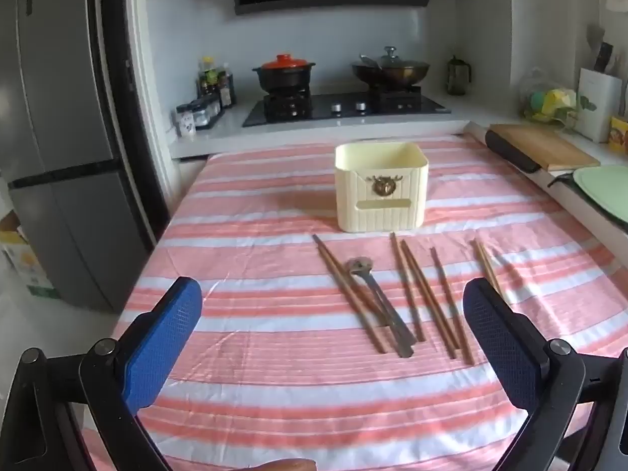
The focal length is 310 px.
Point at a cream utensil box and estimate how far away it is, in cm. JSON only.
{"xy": [379, 179], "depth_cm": 50.8}
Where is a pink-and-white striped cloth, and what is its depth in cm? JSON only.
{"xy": [279, 373], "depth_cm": 31.7}
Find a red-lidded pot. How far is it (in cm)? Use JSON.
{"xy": [282, 75], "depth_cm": 108.6}
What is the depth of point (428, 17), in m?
1.311
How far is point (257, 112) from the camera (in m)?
1.181
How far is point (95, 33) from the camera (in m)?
0.658
